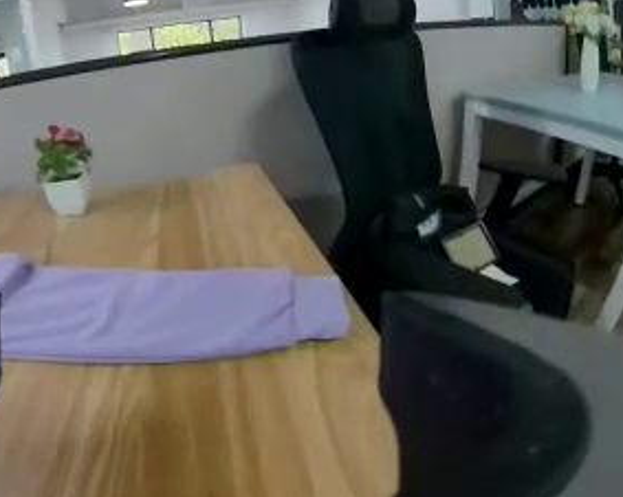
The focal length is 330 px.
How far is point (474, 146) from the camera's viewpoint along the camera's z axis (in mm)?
1278

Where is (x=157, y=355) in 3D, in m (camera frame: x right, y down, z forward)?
(-0.122, 0.097, 0.271)

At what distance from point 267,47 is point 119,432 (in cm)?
84.6

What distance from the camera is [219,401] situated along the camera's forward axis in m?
0.248

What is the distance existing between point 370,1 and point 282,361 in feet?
2.475

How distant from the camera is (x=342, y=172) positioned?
712 millimetres

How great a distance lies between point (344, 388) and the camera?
268 mm

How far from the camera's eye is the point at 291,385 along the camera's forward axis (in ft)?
0.874

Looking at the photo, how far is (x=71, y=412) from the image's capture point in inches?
8.34

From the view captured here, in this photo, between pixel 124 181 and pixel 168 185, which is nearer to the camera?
pixel 168 185

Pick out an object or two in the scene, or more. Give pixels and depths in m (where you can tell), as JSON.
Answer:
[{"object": "black office chair", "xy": [377, 128], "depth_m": 0.770}, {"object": "white table", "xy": [586, 115]}, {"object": "stretched sleeve", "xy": [137, 313], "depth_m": 0.306}]

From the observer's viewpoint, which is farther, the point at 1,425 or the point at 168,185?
the point at 168,185

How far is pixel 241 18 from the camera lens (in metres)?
5.050

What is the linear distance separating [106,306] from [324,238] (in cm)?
88.1

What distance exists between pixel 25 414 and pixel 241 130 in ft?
2.518

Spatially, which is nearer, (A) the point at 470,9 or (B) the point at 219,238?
(B) the point at 219,238

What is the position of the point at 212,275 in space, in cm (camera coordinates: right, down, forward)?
(-10.4, 3.3, 36.1)

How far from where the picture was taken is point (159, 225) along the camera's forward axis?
0.449 m
